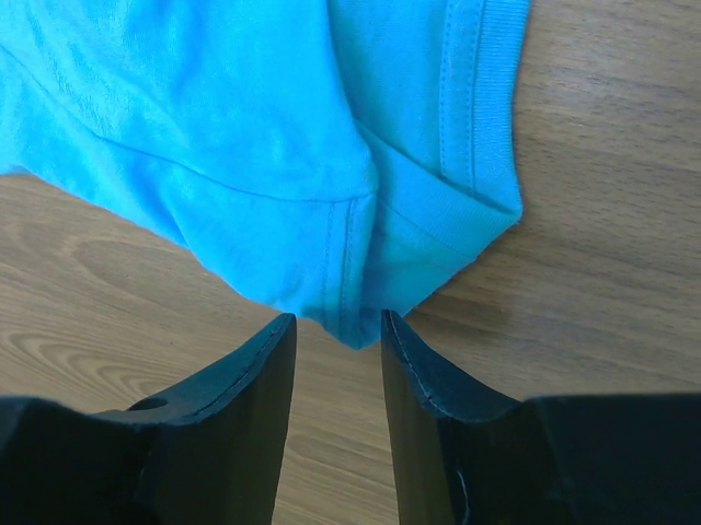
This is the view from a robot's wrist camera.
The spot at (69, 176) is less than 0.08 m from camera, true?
No
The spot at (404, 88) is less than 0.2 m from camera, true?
Yes
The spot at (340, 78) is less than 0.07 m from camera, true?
No
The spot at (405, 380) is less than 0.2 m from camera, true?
Yes
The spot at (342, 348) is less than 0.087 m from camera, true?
No
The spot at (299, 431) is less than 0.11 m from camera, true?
No
